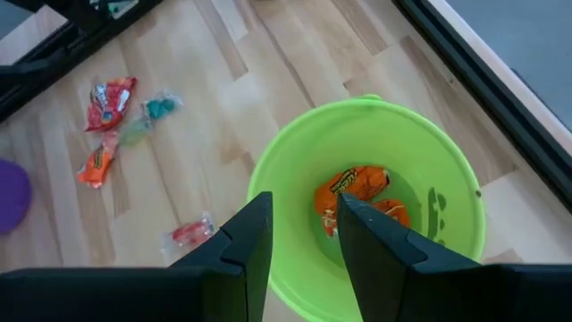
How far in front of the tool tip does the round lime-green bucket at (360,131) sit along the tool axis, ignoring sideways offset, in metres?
0.128 metres in the pointing direction.

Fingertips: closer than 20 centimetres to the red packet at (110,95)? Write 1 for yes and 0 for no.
0

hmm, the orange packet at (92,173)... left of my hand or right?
Pretty sure it's left.

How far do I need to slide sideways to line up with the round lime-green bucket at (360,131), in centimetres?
Looks like 4.9 centimetres to the right.

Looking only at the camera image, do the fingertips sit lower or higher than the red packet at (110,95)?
In the camera image, the fingertips appear lower than the red packet at (110,95).

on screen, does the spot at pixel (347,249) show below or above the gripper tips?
The spot at pixel (347,249) appears below the gripper tips in the photo.

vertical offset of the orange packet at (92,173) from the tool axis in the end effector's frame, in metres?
Go 0.103 metres down.

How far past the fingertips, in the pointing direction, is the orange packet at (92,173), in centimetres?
About 26.9 centimetres, forward only.

